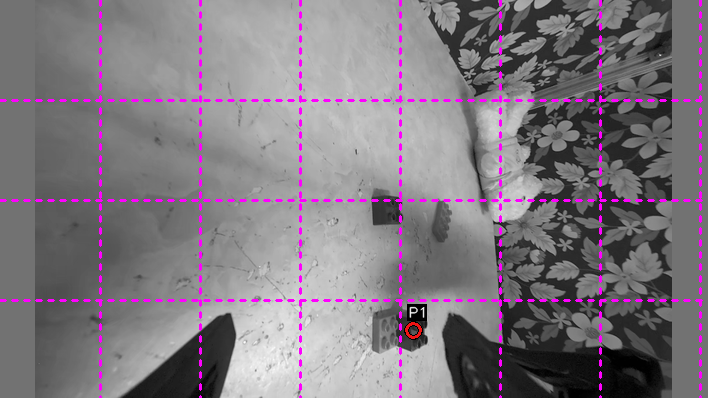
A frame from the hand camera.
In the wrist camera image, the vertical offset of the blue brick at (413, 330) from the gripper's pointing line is 5.5 inches down.
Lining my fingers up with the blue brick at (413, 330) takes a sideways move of 3.0 inches to the right.
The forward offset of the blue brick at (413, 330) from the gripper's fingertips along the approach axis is 3.7 inches.
